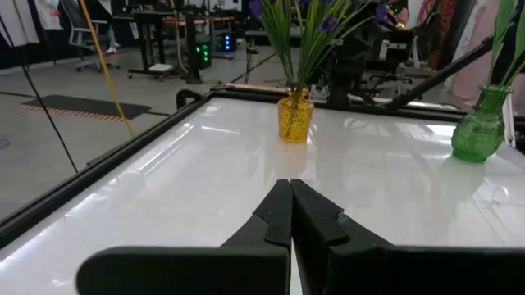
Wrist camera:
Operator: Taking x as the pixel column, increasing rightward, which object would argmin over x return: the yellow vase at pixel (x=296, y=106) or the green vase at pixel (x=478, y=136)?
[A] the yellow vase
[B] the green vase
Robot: A
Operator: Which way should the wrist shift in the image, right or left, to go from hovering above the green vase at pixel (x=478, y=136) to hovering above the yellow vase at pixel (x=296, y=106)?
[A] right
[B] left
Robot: B
